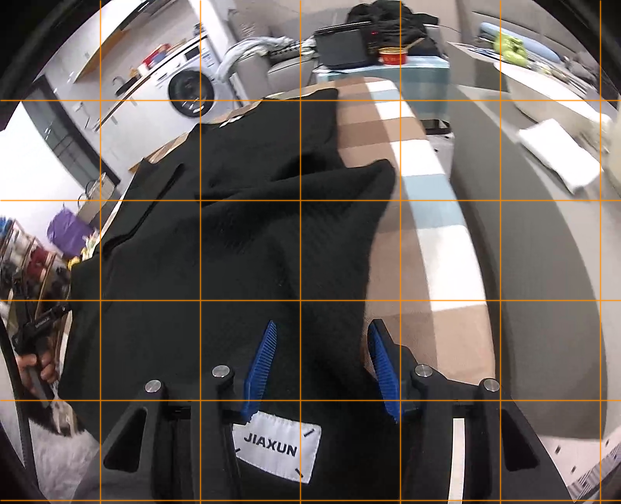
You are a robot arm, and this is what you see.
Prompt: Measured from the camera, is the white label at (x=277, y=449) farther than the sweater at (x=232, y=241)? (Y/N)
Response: N.

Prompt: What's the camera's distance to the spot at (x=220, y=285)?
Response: 18.3 cm.

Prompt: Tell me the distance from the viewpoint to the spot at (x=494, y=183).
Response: 17.5 cm.

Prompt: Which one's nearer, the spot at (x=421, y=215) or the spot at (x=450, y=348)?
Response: The spot at (x=450, y=348).

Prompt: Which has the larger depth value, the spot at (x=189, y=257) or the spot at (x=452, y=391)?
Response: The spot at (x=189, y=257).

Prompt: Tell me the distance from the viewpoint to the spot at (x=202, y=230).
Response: 21.0 cm.

